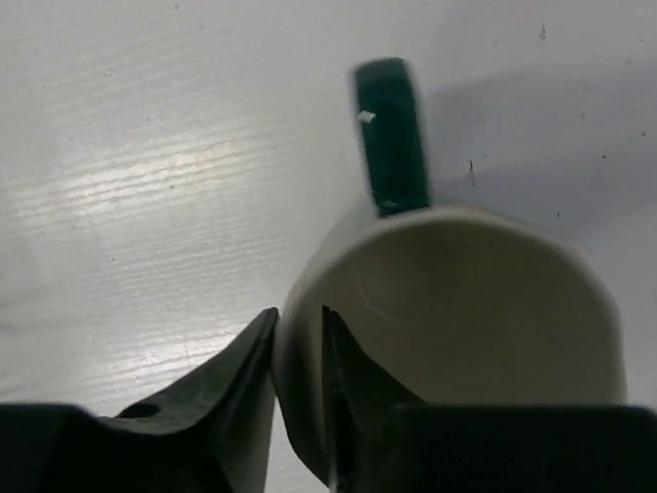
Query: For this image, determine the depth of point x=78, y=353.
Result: About 244 mm.
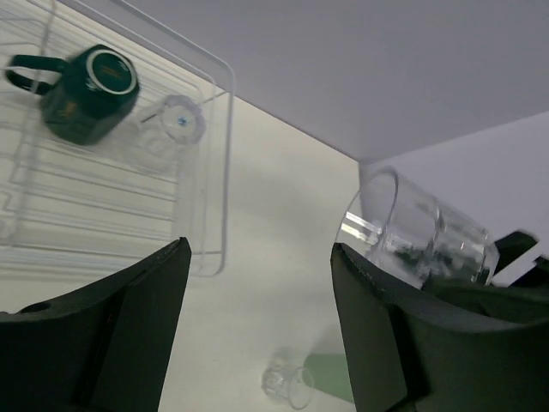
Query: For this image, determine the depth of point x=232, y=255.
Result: About 580 mm.
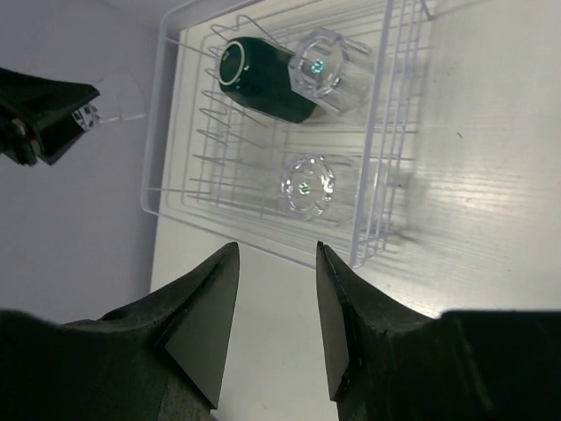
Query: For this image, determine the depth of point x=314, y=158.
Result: About 321 mm.
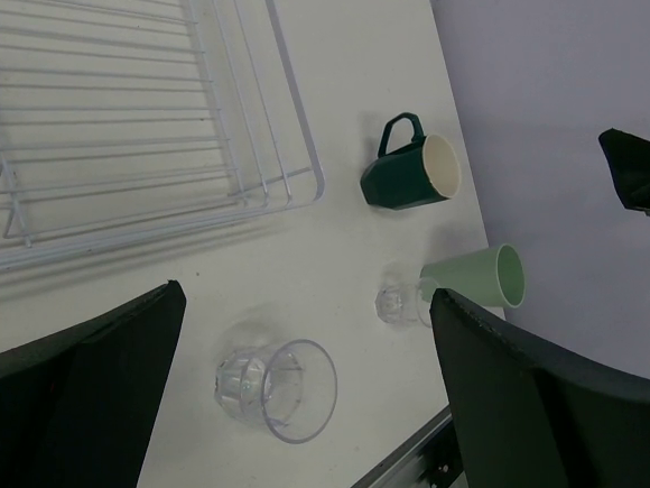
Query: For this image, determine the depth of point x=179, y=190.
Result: About 413 mm.
